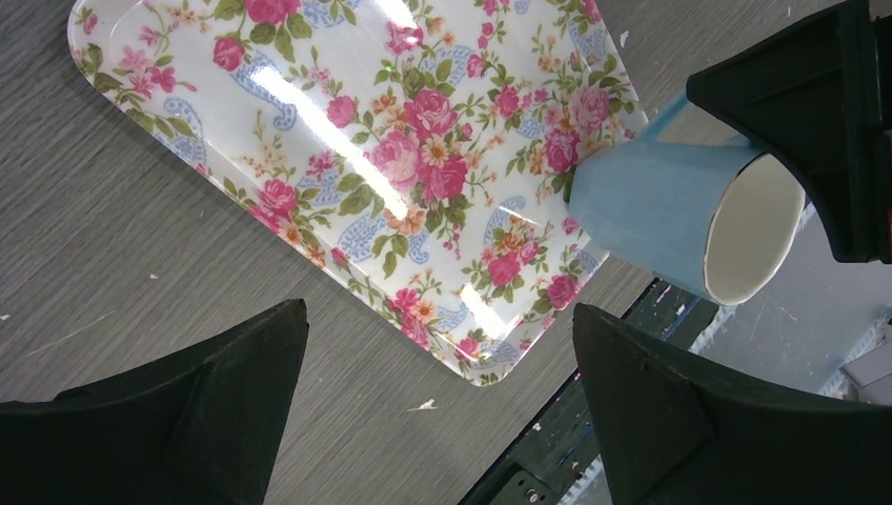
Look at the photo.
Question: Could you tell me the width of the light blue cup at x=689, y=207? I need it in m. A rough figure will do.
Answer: 0.08 m

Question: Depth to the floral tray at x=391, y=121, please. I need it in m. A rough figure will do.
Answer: 0.24 m

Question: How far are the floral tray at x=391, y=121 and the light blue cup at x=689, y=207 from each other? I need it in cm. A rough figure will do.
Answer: 16 cm

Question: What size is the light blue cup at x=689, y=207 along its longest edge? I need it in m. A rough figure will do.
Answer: 0.11 m

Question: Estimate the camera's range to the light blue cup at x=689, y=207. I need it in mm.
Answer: 222 mm

